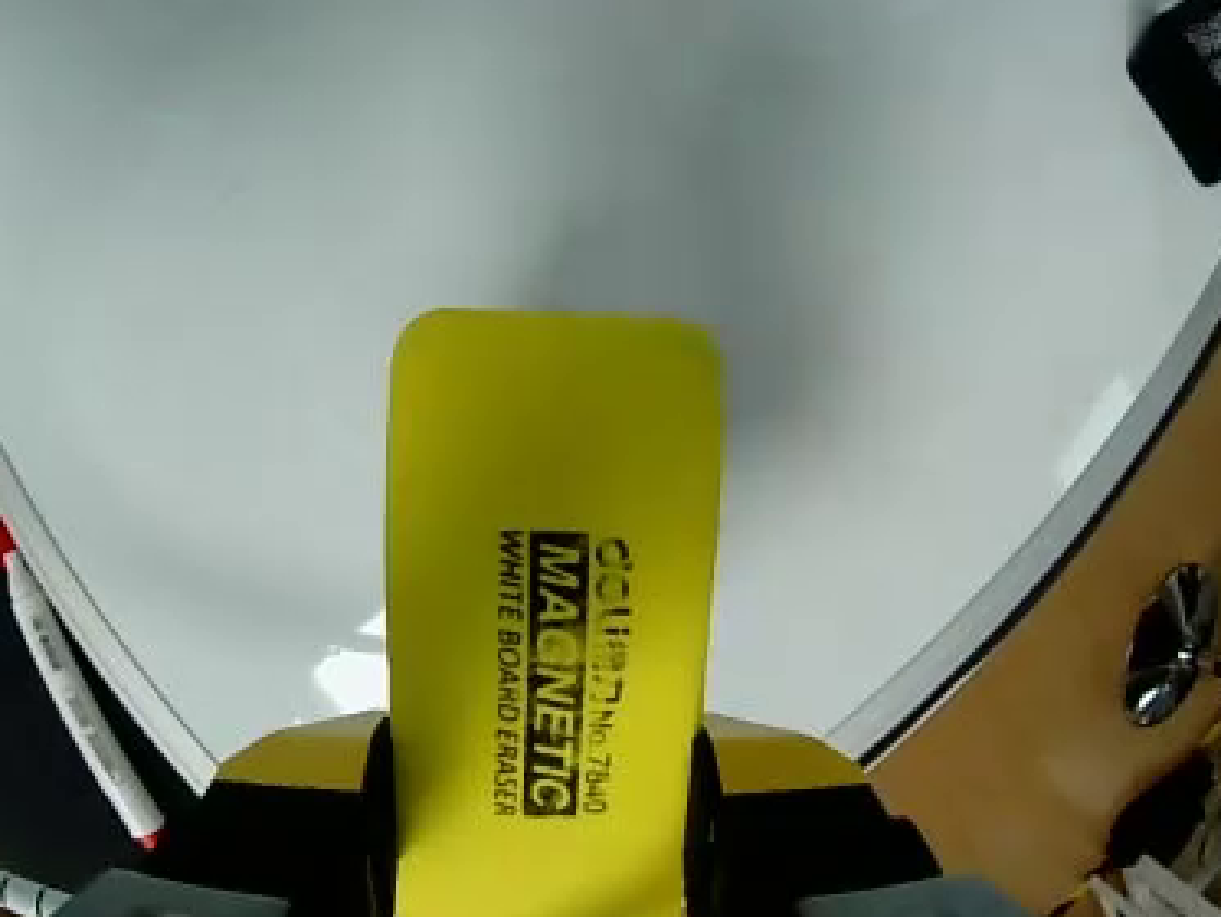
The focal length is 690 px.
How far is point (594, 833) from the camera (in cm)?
8.7
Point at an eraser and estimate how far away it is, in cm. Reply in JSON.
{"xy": [554, 610], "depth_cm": 9.1}
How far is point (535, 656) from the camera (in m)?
0.090
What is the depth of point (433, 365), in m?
0.091
